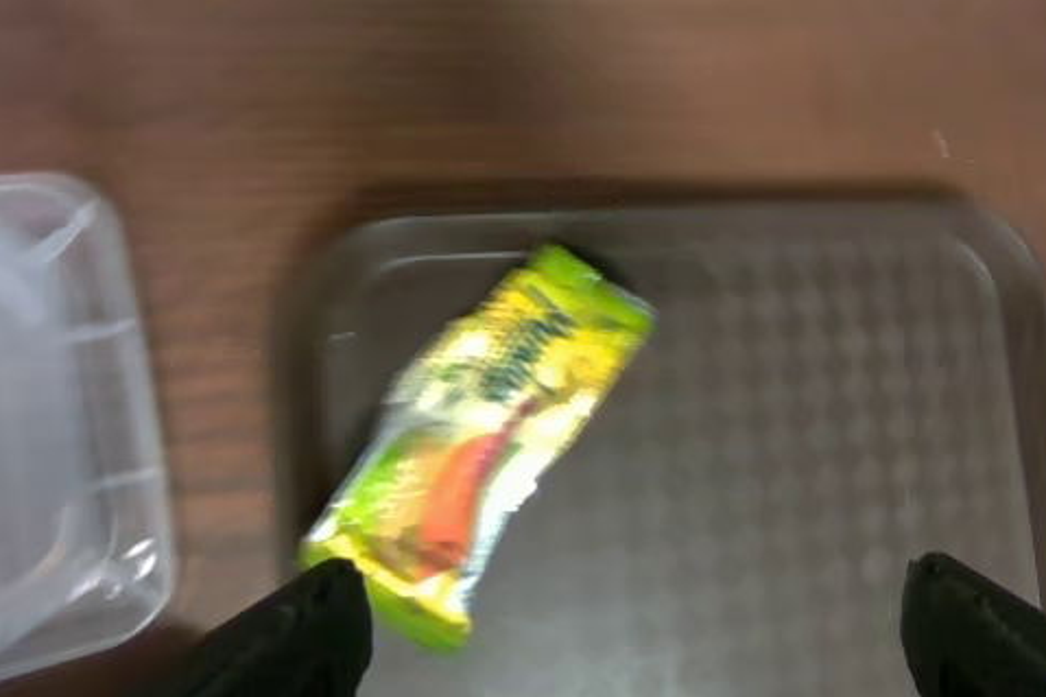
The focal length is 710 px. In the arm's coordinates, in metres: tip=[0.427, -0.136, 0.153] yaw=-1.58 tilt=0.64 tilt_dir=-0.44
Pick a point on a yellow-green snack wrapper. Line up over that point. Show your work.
Yellow-green snack wrapper: at (496, 396)
Spot straight below the gripper: (497, 493)
Offset right in the picture ≈ -0.001 m
Offset up in the picture ≈ 0.031 m
Picture right, in the arm's axes = (cos(yaw), sin(yaw)) = (cos(-1.58), sin(-1.58)) = (-0.009, -1.000)
Picture up, in the arm's axes = (-sin(yaw), cos(yaw)) = (1.000, -0.009)
Move = offset right · picture right + offset up · picture up = -0.001 · (-0.009, -1.000) + 0.031 · (1.000, -0.009) = (0.031, 0.001) m
Target = tip + move = (0.427, -0.136) + (0.031, 0.001) = (0.458, -0.135) m
Length of the move = √(0.031² + 0.001²) = 0.031 m
Lined up before the move (within 0.02 m)? 0.031 ≥ 0.02, so no
